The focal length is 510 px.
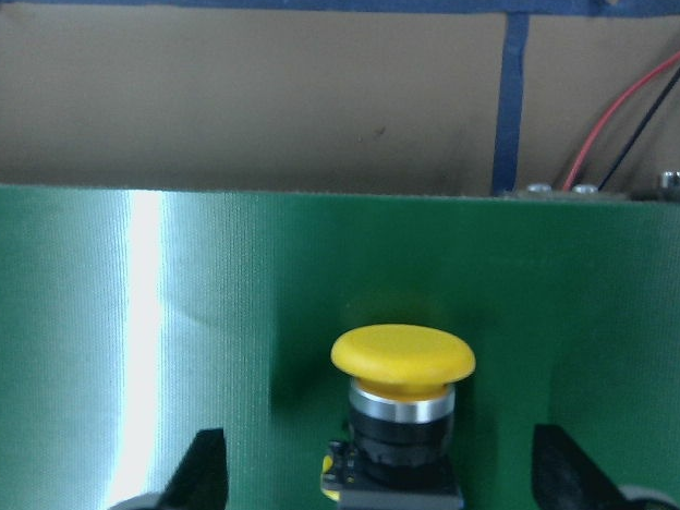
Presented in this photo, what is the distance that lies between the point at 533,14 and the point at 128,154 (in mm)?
191

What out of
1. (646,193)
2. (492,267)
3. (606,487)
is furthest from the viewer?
(646,193)

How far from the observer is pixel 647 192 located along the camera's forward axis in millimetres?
220

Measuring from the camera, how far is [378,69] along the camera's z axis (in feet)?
0.737

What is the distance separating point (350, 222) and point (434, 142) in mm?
87

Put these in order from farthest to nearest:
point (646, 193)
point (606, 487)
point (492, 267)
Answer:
1. point (646, 193)
2. point (492, 267)
3. point (606, 487)

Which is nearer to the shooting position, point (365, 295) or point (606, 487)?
point (606, 487)

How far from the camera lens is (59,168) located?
23.6 centimetres

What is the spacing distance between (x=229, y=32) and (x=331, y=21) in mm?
46

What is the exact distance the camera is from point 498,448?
16.0 centimetres

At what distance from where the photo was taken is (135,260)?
16.4 cm

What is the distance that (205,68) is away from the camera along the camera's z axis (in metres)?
0.229

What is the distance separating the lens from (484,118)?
223mm

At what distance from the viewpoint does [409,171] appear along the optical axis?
226mm

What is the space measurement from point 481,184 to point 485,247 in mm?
77

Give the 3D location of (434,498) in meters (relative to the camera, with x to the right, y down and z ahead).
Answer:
(0.025, 0.065, 0.134)

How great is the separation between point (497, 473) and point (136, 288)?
0.130m

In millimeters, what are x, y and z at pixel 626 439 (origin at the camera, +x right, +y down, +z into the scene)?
(89, 58, 158)

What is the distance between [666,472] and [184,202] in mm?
174

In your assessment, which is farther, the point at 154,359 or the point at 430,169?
the point at 430,169

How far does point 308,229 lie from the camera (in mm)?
159

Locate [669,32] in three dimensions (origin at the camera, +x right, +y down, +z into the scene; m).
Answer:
(0.141, -0.096, 0.216)

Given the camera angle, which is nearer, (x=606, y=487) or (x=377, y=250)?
(x=606, y=487)
